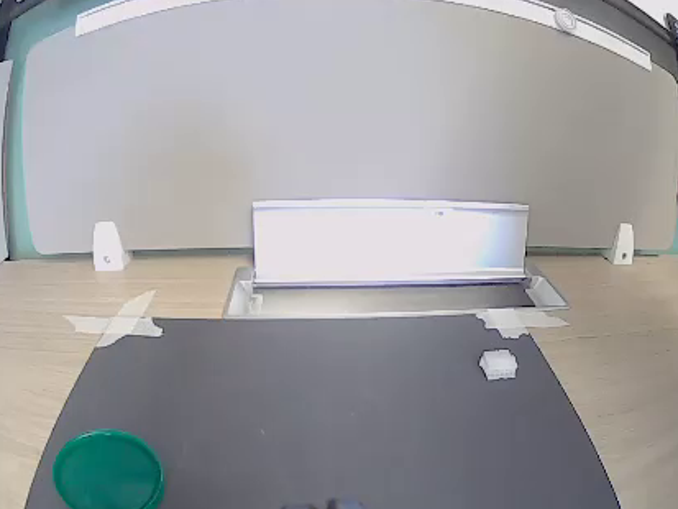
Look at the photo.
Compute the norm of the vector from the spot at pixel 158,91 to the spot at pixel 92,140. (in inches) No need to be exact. ~4 in.
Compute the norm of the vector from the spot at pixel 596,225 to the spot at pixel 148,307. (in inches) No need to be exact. ~22 in.
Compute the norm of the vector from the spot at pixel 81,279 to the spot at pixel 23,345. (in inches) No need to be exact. ~6 in.
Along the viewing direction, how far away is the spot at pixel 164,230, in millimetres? ~517 mm.
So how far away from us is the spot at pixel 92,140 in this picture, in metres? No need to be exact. ~0.46 m.
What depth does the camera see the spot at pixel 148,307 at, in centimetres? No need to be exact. ~43 cm.
